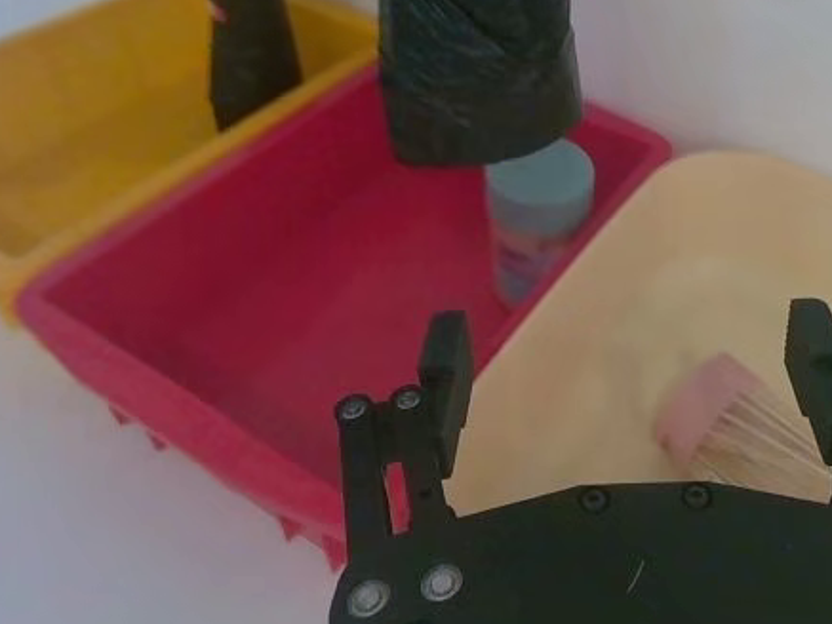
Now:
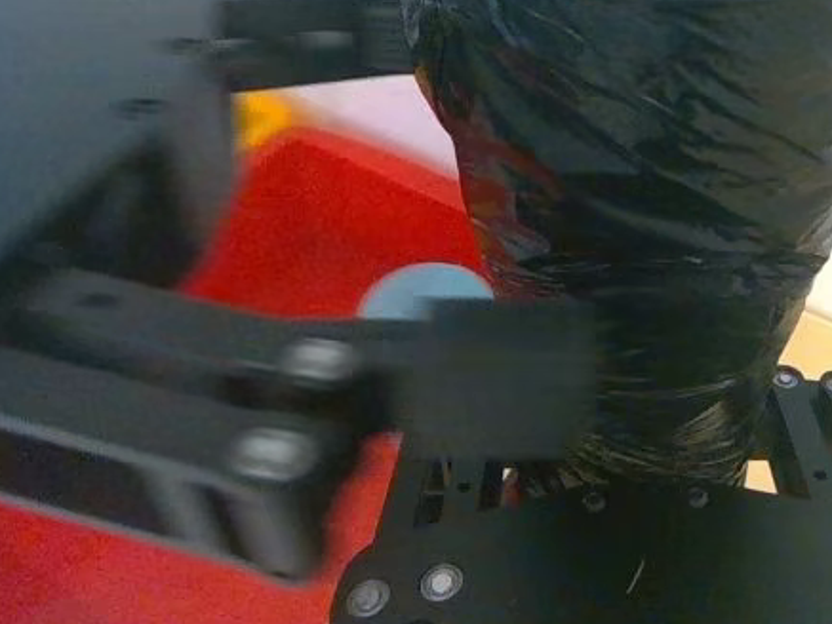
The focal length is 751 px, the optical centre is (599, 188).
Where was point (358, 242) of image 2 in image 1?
hidden
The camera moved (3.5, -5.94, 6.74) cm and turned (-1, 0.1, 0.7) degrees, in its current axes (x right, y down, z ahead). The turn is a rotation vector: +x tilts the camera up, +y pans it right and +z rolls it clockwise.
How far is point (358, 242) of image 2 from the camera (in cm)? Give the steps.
In image 1: hidden, so can't triangulate
Depth ≈ 38.0 cm
